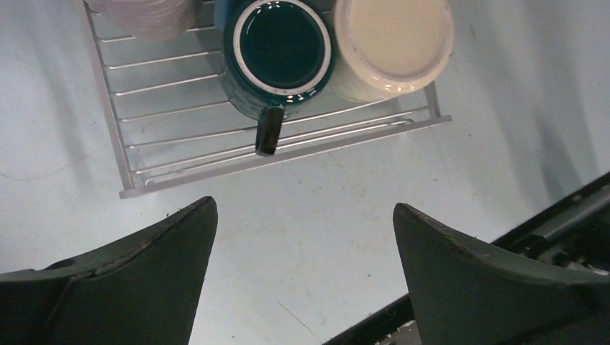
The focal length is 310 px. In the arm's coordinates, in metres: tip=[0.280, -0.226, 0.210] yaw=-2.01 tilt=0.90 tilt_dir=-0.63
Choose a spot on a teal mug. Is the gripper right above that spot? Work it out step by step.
Teal mug: at (278, 44)
Spot straight below the gripper: (265, 188)
Error right in the picture ≈ -0.001 m
Error up in the picture ≈ 0.109 m
Picture right, in the arm's axes = (cos(yaw), sin(yaw)) = (cos(-2.01), sin(-2.01)) = (-0.425, -0.905)
Picture up, in the arm's axes = (-sin(yaw), cos(yaw)) = (0.905, -0.425)
Move = error right * picture right + error up * picture up = -0.001 * (-0.425, -0.905) + 0.109 * (0.905, -0.425) = (0.099, -0.045) m
New position = tip + move = (0.280, -0.226) + (0.099, -0.045) = (0.379, -0.271) m
Length of the move = sqrt(0.099^2 + (-0.045)^2) = 0.109 m
Lined up (within 0.02 m)? 0.109 >= 0.02, so no
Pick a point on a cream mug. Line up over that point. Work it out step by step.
Cream mug: at (395, 32)
Spot straight below the gripper: (265, 188)
Error right in the picture ≈ 0.089 m
Error up in the picture ≈ 0.126 m
Picture right, in the arm's axes = (cos(yaw), sin(yaw)) = (cos(-2.01), sin(-2.01)) = (-0.425, -0.905)
Picture up, in the arm's axes = (-sin(yaw), cos(yaw)) = (0.905, -0.425)
Move = error right * picture right + error up * picture up = 0.089 * (-0.425, -0.905) + 0.126 * (0.905, -0.425) = (0.076, -0.134) m
New position = tip + move = (0.280, -0.226) + (0.076, -0.134) = (0.356, -0.360) m
Length of the move = sqrt(0.076^2 + (-0.134)^2) = 0.154 m
Lined up to begin with (within 0.02 m)? 0.154 >= 0.02, so no
